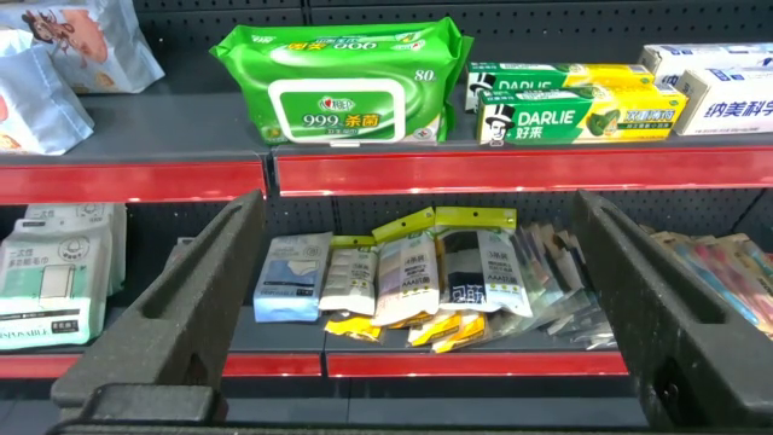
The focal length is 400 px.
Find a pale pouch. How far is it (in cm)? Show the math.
Pixel: (46, 125)
Endpoints: (47, 52), (47, 154)
Span in the image = 154 - 52 = 102 px
Real span ≈ 9.8 cm
Depth = focal length · real span / span in the image = 400 · 9.8 / 102 = 38.4 cm
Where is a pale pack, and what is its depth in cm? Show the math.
Pixel: (728, 109)
Endpoints: (722, 69), (724, 133)
Span in the image = √((724 - 722)² + (133 - 69)²) = 64 px
Real span ≈ 6.4 cm
Depth = focal length · real span / span in the image = 400 · 6.4 / 64 = 40.0 cm
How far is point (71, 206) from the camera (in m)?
0.788
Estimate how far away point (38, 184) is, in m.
0.407
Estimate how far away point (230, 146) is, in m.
0.397
